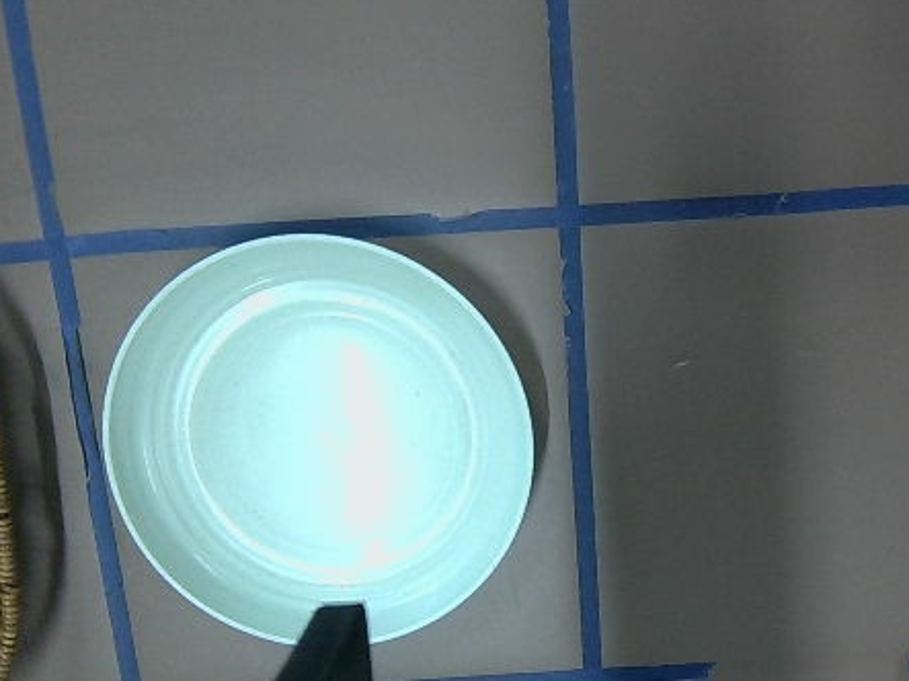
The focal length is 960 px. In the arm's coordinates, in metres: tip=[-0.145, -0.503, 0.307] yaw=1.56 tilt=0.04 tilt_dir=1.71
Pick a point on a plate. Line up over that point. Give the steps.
Plate: at (317, 433)
Spot straight below the gripper: (601, 347)
Offset right in the picture ≈ -0.138 m
Offset up in the picture ≈ -0.038 m
Picture right, in the arm's axes = (cos(yaw), sin(yaw)) = (cos(1.56), sin(1.56)) = (0.011, 1.000)
Picture up, in the arm's axes = (-sin(yaw), cos(yaw)) = (-1.000, 0.011)
Move = offset right × picture right + offset up × picture up = -0.138 × (0.011, 1.000) + (-0.038) × (-1.000, 0.011) = (0.036, -0.138) m
Target = tip + move = (-0.145, -0.503) + (0.036, -0.138) = (-0.109, -0.641) m
Distance to move = √(0.036² + (-0.138)²) = 0.143 m
Lined up before moving (within 0.02 m)? 0.143 ≥ 0.02, so no
